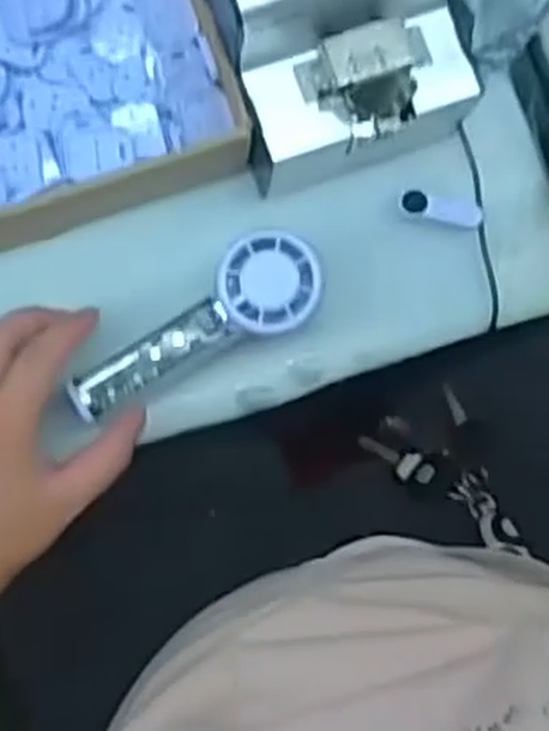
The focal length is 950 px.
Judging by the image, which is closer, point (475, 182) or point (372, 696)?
point (372, 696)

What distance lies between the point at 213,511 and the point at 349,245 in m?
0.204

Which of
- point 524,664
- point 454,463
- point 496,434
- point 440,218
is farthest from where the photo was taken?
point 496,434

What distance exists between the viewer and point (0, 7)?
0.553 meters

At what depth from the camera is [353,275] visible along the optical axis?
0.573m

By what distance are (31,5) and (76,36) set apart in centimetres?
3.2

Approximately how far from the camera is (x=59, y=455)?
508 millimetres

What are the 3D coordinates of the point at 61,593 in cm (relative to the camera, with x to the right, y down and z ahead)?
(-13.2, 14.1, 60.1)

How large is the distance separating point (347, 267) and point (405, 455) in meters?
0.171

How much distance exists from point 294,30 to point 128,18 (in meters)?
0.124

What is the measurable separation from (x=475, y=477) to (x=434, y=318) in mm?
127

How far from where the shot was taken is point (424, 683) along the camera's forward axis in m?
0.386

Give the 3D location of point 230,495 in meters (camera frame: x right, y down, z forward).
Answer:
(-0.030, 0.088, 0.657)

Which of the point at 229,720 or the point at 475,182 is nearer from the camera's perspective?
the point at 229,720

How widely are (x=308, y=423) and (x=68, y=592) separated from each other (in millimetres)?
233

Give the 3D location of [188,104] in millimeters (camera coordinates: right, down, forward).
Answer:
(-50, -152, 542)

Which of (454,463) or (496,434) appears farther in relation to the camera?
(496,434)

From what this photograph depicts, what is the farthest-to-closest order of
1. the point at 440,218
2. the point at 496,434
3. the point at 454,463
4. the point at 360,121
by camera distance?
the point at 496,434 > the point at 454,463 > the point at 440,218 > the point at 360,121

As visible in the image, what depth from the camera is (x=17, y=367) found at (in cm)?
49.3

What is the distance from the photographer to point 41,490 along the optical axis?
498 millimetres

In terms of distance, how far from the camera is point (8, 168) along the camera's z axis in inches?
21.42

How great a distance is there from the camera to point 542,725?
33.6 centimetres

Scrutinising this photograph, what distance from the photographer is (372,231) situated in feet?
1.876
